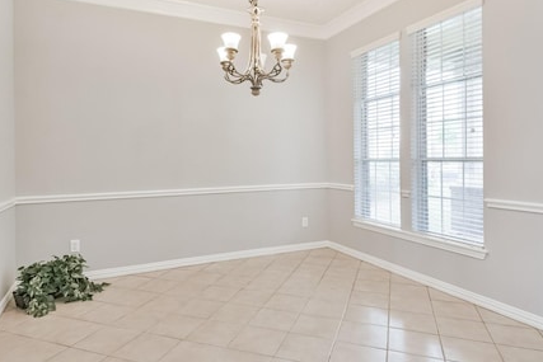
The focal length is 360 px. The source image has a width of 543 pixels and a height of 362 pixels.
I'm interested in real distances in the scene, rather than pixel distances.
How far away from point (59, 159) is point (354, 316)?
9.71 feet

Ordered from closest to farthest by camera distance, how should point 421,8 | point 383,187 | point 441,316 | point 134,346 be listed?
point 134,346 < point 441,316 < point 421,8 < point 383,187

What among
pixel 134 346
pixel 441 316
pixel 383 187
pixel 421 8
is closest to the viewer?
pixel 134 346

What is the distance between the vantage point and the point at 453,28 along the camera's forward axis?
3.10 metres

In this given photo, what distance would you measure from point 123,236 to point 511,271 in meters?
3.40

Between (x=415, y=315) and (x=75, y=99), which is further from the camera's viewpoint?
(x=75, y=99)

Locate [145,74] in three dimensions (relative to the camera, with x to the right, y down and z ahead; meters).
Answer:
(-1.32, -1.12, 3.70)

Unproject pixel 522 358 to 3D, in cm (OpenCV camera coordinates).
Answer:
(145, 103, 222)

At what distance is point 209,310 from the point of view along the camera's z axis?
2.90 metres

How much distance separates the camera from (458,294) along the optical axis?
3.15 metres

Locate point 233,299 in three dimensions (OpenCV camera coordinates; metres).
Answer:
(-0.33, 1.00, 3.13)

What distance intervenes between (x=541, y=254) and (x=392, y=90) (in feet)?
6.38

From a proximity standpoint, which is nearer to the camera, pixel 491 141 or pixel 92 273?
pixel 491 141

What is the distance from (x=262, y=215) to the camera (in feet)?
14.5

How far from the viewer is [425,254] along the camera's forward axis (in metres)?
3.45

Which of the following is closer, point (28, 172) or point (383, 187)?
point (28, 172)

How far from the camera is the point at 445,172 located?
10.6 ft

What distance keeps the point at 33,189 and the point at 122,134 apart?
947mm

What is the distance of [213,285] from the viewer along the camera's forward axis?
345cm

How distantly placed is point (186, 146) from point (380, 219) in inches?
89.0

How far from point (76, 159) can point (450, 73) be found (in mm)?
3504

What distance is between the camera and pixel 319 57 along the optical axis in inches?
184

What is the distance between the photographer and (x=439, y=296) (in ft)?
10.4
